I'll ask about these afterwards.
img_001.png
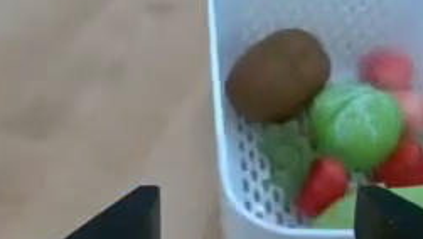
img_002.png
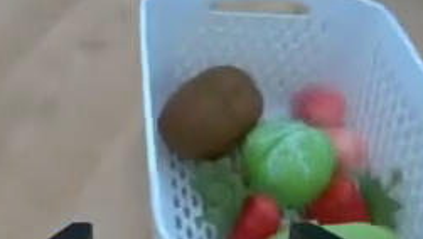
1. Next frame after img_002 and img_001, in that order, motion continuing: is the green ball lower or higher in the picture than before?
higher
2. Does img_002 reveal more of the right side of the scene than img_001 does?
yes
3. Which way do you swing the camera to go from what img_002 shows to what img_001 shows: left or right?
left
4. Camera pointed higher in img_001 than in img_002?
no
